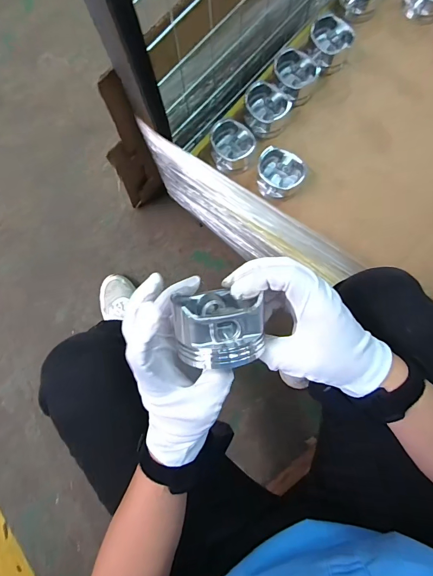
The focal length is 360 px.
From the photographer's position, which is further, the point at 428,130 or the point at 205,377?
the point at 428,130

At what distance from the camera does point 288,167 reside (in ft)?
1.96

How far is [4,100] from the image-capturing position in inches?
38.40

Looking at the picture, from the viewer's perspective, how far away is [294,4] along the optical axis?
1.961 ft

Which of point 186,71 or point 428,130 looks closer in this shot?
point 186,71

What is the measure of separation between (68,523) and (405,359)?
2.709 ft

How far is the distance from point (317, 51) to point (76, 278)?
26.88 inches

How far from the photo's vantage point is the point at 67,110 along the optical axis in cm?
93.5

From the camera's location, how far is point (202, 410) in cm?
28.7

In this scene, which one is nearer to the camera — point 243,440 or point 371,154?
point 371,154

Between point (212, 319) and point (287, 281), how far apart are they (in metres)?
0.07

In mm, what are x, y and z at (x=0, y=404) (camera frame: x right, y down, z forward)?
(-516, 279, 836)

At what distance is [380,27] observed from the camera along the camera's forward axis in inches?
25.37

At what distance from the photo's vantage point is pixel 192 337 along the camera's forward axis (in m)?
0.27

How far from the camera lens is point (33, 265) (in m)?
0.89

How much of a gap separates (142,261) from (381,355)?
674 mm

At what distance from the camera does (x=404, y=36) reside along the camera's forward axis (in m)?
0.64

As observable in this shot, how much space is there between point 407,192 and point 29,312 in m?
0.84

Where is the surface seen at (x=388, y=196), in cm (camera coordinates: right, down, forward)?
(28.8, -15.2, 60.8)

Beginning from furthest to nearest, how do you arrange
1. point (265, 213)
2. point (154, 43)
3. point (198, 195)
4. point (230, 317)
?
point (198, 195) → point (265, 213) → point (154, 43) → point (230, 317)

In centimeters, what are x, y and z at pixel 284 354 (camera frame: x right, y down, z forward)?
(5.6, 5.6, 29.8)

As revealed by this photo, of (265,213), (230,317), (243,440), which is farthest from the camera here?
(243,440)

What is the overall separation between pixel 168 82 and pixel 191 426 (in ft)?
1.46
